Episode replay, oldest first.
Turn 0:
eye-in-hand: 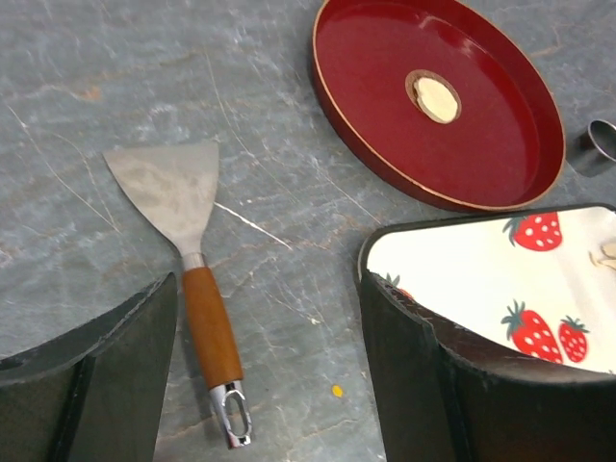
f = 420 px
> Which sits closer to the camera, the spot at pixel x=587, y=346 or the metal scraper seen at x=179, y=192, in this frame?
The metal scraper seen at x=179, y=192.
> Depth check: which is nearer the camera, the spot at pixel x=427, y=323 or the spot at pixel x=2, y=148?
The spot at pixel x=427, y=323.
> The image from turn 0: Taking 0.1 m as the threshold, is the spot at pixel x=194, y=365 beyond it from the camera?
Yep.
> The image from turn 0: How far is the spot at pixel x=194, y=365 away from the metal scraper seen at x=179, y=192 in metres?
0.126 m.
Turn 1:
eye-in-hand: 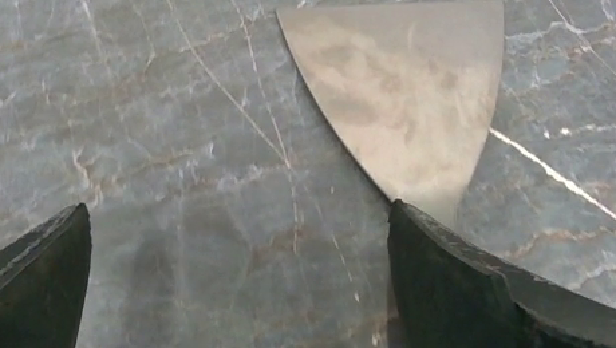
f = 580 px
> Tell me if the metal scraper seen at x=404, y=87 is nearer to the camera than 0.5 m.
Yep.
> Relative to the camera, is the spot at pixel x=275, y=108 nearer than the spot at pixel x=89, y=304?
Nope.
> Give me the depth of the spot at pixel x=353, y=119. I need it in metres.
0.213 m.
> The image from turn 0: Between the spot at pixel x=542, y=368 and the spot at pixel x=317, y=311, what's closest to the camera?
The spot at pixel x=542, y=368.
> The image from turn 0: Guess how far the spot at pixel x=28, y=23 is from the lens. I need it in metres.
0.324 m.
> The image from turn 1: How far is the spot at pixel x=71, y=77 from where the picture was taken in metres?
0.212 m.
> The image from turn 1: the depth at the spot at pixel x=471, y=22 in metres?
0.232 m.
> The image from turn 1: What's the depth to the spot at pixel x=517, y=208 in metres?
0.209 m.
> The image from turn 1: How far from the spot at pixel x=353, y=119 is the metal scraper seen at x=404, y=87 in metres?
0.023 m.
